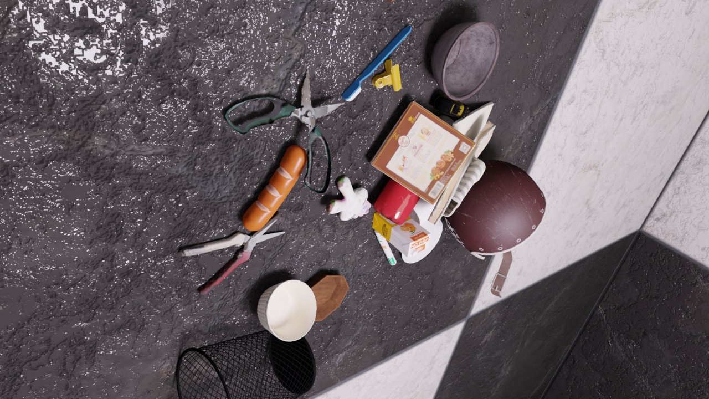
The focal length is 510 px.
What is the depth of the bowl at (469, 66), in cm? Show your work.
Edges: (465, 22), (465, 99)
Real span parallel to the image plane: about 14.2 cm
Apparent span = 99 - 22 = 77 px
Distance from the camera = focal length * real span / apparent span = 510 * 14.2 / 77 = 94.1 cm
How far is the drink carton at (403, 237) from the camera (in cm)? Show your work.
Edges: (375, 212), (420, 253)
Real span parallel to the image plane: about 12.8 cm
Apparent span = sqrt((420 - 375)^2 + (253 - 212)^2) = 61 px
Distance from the camera = focal length * real span / apparent span = 510 * 12.8 / 61 = 107.0 cm
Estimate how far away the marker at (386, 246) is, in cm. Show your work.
Edges: (375, 230), (393, 265)
Real span parallel to the image plane: about 9.0 cm
Apparent span = sqrt((393 - 375)^2 + (265 - 230)^2) = 39 px
Distance from the camera = focal length * real span / apparent span = 510 * 9.0 / 39 = 117.7 cm
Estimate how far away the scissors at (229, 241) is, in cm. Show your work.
Edges: (180, 251), (279, 215)
Real span parallel to the image plane: about 18.1 cm
Apparent span = sqrt((279 - 180)^2 + (251 - 215)^2) = 105 px
Distance from the camera = focal length * real span / apparent span = 510 * 18.1 / 105 = 87.9 cm
